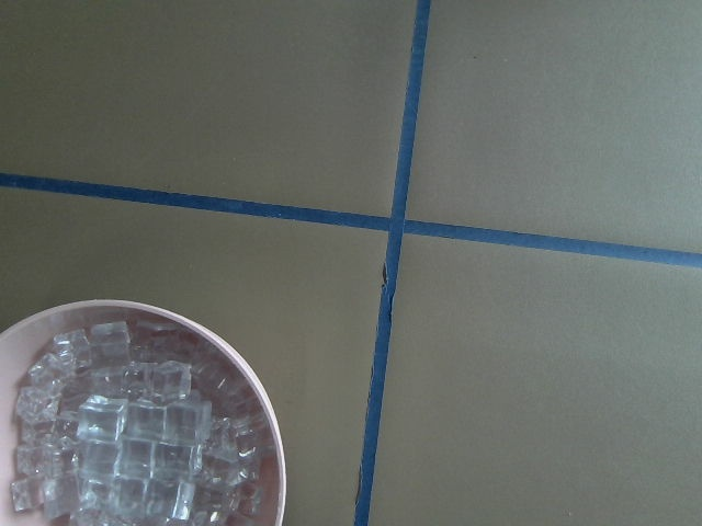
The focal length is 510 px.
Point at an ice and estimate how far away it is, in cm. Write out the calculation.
Location: (101, 415)
Edges: (79, 417), (126, 419)
Apparent size = √((126 − 79)² + (419 − 417)²) = 47 px
Actual size ≈ 2.9 cm
Depth = focal length × actual size / apparent size = 510 × 2.9 / 47 = 31.5 cm
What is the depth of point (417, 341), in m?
0.376
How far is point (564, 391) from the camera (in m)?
0.374
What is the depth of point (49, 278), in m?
0.381
